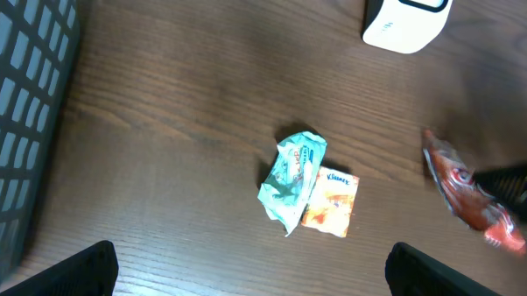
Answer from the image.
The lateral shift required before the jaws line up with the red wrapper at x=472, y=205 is 0.255 metres to the right.
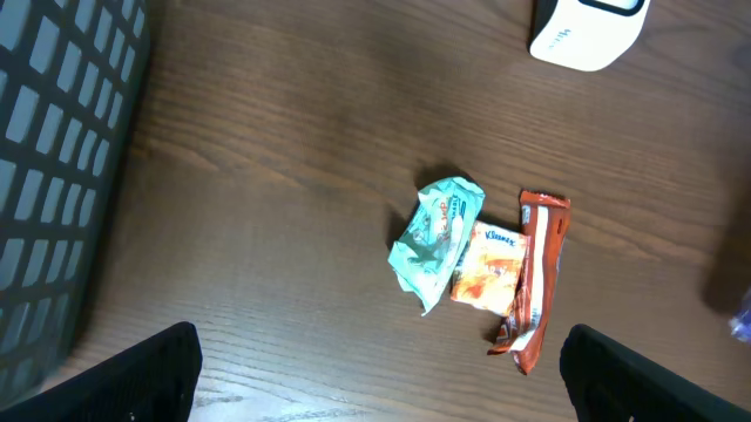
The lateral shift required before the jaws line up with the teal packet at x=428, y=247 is 0.042 metres to the right.
